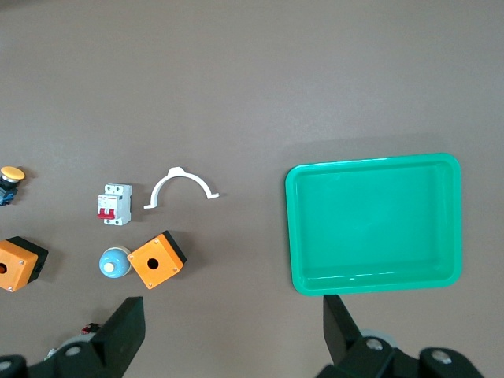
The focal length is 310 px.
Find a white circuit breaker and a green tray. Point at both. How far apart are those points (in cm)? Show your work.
White circuit breaker: pixel (114, 204), depth ≈ 56.1 cm
Green tray: pixel (375, 224), depth ≈ 61.1 cm
Offset in the image plane ≈ 50.3 cm
Depth offset = 61.1 − 56.1 = 5.0 cm
Total distance = √(offset in the image plane² + depth offset²) = √(50.3² + 5.0²) = 50.5 cm
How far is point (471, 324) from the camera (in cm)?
62.7
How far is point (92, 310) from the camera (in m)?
0.657
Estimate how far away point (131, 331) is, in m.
0.133
